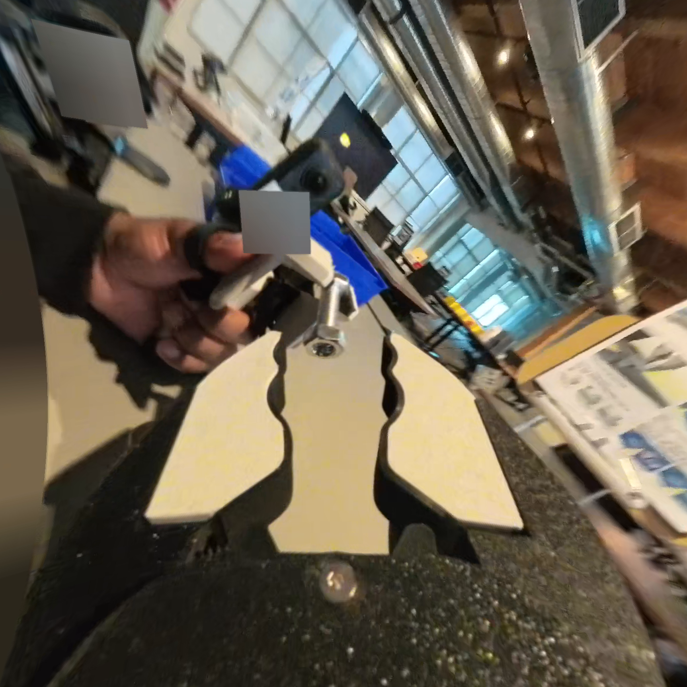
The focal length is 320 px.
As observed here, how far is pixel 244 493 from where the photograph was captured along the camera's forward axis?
6.3cm

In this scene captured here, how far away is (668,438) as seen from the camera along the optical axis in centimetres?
49.6

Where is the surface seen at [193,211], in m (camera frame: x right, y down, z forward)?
(-0.225, -0.193, 0.476)

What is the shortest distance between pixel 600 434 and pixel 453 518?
0.63 m

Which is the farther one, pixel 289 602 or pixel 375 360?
pixel 375 360

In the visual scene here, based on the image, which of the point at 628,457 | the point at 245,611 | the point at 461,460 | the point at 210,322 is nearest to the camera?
the point at 245,611

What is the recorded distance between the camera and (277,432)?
0.254 feet

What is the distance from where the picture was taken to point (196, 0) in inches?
177.14

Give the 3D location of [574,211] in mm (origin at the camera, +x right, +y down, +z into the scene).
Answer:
(3498, -1990, 5122)

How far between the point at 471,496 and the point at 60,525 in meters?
0.17

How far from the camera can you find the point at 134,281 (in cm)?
20.1

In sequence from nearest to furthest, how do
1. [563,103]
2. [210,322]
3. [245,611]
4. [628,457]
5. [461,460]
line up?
1. [245,611]
2. [461,460]
3. [210,322]
4. [628,457]
5. [563,103]

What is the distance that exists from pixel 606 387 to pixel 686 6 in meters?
3.25

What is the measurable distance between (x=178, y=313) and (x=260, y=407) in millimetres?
148

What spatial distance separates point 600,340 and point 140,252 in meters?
0.73

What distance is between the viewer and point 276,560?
0.05 m

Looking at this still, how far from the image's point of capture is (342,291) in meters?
0.16

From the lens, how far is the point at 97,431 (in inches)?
6.76

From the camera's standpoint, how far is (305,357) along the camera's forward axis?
0.41 m

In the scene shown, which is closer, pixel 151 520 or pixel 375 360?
pixel 151 520

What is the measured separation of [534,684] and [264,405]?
70 mm

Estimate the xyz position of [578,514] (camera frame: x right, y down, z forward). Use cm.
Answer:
(4.5, 3.3, 6.2)

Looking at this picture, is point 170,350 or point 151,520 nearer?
point 151,520
